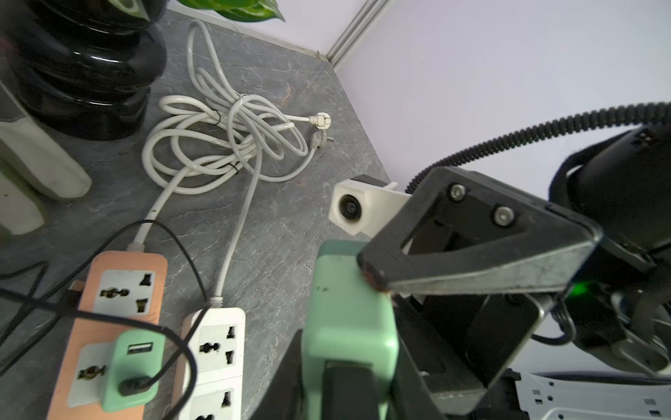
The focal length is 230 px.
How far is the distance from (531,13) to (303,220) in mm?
576

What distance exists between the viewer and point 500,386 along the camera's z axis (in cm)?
34.0

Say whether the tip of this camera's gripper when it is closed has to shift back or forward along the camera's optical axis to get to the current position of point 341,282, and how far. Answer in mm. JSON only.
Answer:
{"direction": "back", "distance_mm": 19}

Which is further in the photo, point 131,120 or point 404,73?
point 404,73

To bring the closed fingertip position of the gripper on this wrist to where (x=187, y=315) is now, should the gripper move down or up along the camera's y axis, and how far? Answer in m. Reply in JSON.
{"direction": "down", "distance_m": 0.047}

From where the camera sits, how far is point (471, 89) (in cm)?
53.9

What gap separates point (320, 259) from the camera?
8.6 cm

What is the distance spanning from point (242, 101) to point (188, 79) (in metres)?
0.092

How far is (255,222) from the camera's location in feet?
1.051

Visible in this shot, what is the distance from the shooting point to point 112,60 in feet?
0.591

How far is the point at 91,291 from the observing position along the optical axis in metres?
0.175

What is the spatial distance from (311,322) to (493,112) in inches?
24.56

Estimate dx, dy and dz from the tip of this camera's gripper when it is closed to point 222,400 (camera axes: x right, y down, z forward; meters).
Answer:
(-0.100, 0.106, 0.108)

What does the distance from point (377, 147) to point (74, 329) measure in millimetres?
647

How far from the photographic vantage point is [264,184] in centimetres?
35.4

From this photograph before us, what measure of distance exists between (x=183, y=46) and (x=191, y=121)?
14.2 centimetres

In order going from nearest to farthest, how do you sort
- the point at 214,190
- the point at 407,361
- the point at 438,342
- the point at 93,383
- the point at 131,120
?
the point at 407,361 → the point at 438,342 → the point at 93,383 → the point at 131,120 → the point at 214,190

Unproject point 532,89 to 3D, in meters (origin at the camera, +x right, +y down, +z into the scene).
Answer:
(0.398, -0.226, 0.484)

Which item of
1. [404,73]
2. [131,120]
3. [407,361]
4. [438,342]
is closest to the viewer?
[407,361]

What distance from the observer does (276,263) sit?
0.319 m

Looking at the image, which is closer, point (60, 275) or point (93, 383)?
point (93, 383)

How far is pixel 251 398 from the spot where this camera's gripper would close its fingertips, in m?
0.215

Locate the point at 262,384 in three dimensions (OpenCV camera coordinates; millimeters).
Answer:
(-82, 177, 251)

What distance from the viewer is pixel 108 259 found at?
18.6 cm

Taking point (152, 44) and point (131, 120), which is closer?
point (152, 44)

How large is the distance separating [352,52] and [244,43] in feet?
1.096

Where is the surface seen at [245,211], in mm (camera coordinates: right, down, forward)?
(-111, 5, 280)
